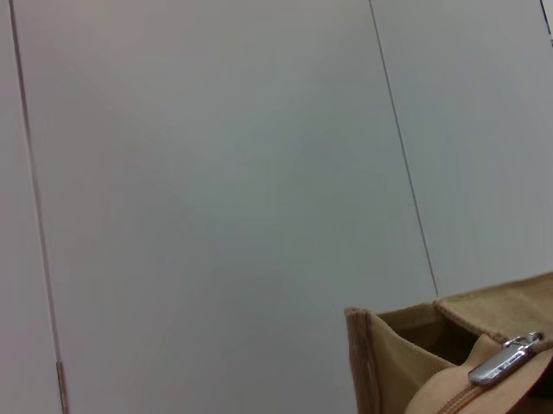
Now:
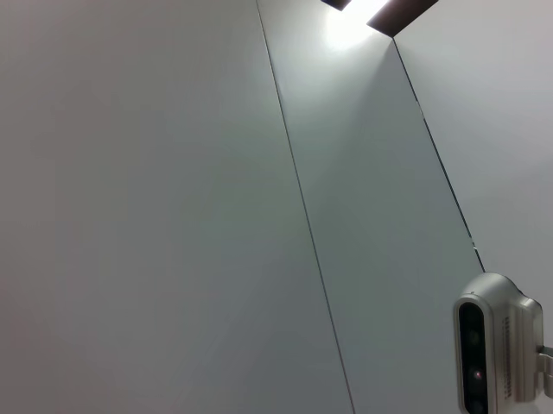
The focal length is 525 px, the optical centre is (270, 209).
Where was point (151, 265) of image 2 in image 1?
[202, 25]
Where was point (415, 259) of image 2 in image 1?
[479, 23]
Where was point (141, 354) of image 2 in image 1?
[202, 114]
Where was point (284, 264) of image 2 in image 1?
[340, 27]
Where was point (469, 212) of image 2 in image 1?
out of view
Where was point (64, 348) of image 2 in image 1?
[129, 106]
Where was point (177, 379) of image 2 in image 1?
[239, 138]
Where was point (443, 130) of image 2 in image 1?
out of view
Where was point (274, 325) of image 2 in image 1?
[330, 90]
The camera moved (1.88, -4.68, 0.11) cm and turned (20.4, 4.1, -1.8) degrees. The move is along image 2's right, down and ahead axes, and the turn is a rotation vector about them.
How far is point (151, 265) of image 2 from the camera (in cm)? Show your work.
In image 1: (202, 25)
Lens distortion: small
With the camera's turn undone = (202, 25) rotated by (-20.4, -4.1, 1.8) degrees = (171, 216)
Parallax in y = 216 - 265 = -49 px
Pixels from centre = 216 - 209 = 7 px
Depth = (focal length · move down - pixels from centre · move ahead) / parallax = (525 · (-4.68) - 7 · 0.11) / (-49) = (-2457 - 0.77) / (-49) = -2457.77 / (-49) = 50.2 cm
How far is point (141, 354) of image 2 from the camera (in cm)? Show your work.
In image 1: (202, 114)
Lens distortion: small
With the camera's turn undone = (202, 114) rotated by (-20.4, -4.1, 1.8) degrees = (163, 300)
Parallax in y = 300 - 354 = -54 px
Pixels from centre = 300 - 209 = 91 px
Depth = (focal length · move down - pixels from centre · move ahead) / parallax = (525 · (-4.68) - 91 · 0.11) / (-54) = (-2457 - 10.01) / (-54) = -2467.01 / (-54) = 45.7 cm
